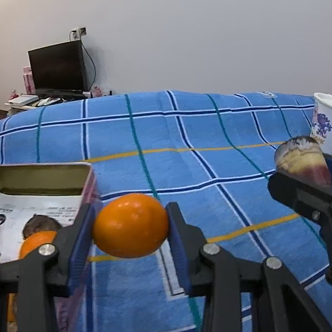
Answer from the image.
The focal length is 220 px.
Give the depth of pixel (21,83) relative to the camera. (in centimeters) 208.9 cm from the camera.
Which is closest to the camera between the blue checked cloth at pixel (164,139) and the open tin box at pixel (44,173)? The open tin box, I think.
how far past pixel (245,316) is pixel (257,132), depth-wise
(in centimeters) 25.0 cm.
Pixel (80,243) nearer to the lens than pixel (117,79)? yes
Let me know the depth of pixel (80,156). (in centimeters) Roughly 29.5 cm from the viewpoint.
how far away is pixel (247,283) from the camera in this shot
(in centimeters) 7.0 cm.
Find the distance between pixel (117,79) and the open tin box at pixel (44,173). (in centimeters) Around 152.3 cm, point to point.
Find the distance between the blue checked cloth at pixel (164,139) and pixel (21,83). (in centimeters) They're about 268.4 cm apart.
